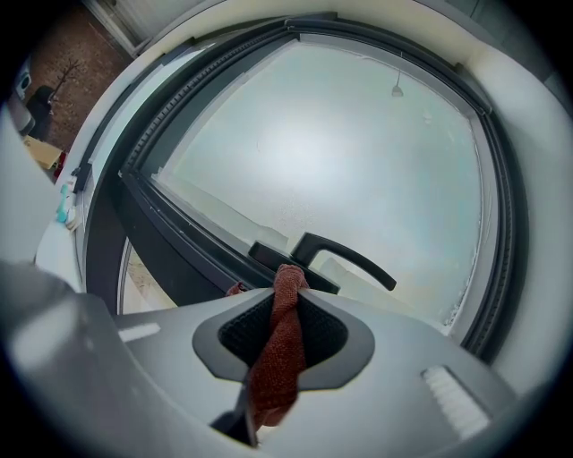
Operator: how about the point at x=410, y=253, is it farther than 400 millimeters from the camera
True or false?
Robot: false
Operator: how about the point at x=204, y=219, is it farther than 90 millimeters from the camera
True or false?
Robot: true
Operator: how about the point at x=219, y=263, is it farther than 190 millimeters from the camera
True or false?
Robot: false
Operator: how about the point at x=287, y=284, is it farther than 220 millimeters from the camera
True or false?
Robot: false
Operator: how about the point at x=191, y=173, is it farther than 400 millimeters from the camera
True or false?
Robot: false
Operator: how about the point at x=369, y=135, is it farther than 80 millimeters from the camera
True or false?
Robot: true
